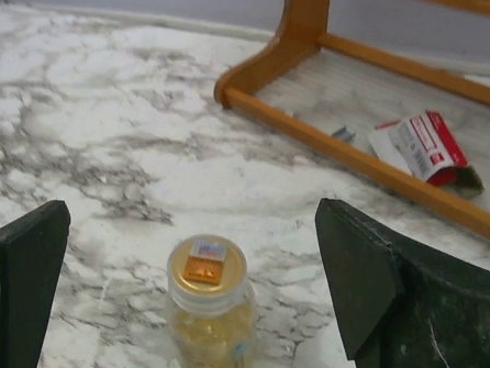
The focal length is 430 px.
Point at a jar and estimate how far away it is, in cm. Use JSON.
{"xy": [211, 307], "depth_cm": 20.5}
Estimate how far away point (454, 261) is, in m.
0.090
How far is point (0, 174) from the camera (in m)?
0.422
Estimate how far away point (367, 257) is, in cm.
10.4
